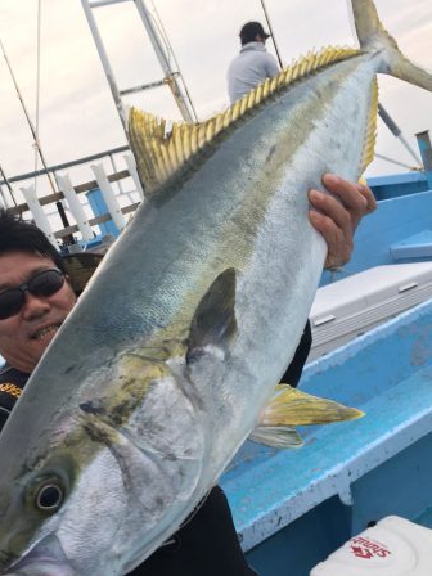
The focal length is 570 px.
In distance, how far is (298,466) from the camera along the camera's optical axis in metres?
2.95

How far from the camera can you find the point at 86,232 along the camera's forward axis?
8.72 meters

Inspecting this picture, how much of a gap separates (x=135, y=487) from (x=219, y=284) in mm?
554

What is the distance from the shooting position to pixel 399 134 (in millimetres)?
8048

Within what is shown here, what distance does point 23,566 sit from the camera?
1.07 metres

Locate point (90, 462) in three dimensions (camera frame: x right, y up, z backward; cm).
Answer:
(-26, -37, -118)

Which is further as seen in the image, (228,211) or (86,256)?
(86,256)

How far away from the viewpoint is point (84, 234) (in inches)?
343

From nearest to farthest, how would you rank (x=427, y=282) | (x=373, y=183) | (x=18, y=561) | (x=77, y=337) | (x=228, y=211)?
(x=18, y=561) < (x=77, y=337) < (x=228, y=211) < (x=427, y=282) < (x=373, y=183)

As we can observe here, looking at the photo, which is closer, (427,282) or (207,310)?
(207,310)

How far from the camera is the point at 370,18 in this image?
2770 mm

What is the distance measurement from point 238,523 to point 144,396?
1566 millimetres

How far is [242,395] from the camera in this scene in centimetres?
146

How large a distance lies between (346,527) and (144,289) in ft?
6.72

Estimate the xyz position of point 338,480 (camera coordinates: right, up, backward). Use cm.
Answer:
(60, -93, -275)

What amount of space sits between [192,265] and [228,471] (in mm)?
1855

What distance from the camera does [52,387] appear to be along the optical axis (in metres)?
1.29

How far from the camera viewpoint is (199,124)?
183 centimetres

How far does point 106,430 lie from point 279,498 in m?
1.70

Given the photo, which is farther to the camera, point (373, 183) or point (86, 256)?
point (373, 183)

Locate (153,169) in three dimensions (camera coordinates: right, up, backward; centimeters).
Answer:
(-19, 35, -171)

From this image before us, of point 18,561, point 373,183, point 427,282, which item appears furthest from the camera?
point 373,183

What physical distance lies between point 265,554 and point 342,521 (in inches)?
16.9
